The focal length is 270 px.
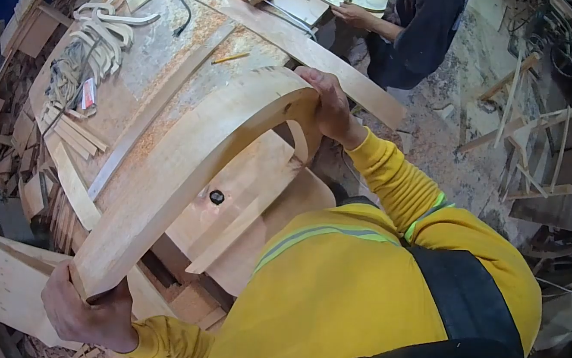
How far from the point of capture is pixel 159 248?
1386mm

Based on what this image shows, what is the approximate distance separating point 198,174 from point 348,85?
25.53 inches

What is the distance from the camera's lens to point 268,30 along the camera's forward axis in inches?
30.53

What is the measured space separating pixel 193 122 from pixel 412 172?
0.34 meters

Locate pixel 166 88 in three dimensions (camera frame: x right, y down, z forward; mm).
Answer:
(-415, -313, 819)

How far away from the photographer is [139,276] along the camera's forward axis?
750mm

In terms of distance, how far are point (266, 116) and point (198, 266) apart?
0.62 metres

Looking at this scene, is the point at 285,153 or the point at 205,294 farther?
the point at 205,294

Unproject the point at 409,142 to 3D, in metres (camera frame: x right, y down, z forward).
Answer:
(0.725, -0.195, 1.415)

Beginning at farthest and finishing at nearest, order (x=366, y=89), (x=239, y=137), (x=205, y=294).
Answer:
(x=205, y=294) → (x=366, y=89) → (x=239, y=137)

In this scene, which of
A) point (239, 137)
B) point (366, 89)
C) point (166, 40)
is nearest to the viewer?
point (239, 137)

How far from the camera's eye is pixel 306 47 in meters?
0.76

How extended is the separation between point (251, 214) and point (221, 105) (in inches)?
20.90

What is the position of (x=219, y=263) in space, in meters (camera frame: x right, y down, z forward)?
(-0.195, 0.261, 0.762)

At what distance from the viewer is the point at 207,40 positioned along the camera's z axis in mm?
801

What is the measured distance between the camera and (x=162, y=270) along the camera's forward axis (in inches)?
51.59

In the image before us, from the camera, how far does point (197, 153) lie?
19.4 centimetres

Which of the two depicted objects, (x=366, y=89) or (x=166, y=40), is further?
(x=166, y=40)

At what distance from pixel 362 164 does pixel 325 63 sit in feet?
1.56

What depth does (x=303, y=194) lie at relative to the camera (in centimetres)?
74.3

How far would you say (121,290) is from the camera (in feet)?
0.78

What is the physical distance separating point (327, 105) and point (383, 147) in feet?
0.41
